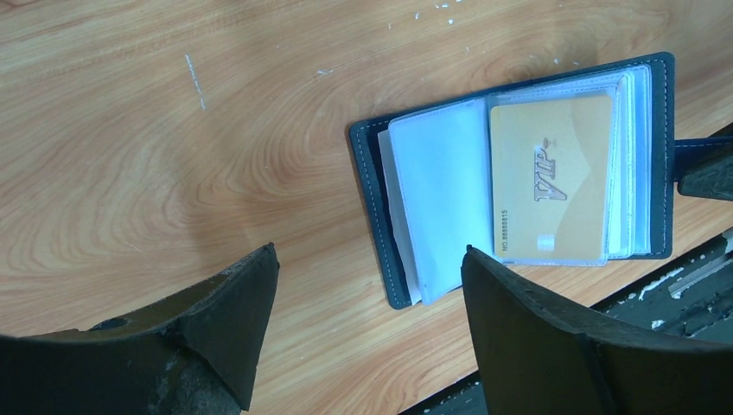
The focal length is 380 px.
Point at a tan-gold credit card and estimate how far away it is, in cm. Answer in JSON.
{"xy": [551, 134], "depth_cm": 18.4}
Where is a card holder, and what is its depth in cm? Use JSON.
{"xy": [370, 146], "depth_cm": 18.2}
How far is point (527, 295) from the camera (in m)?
0.097
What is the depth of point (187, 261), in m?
0.172
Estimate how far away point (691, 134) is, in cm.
25.0
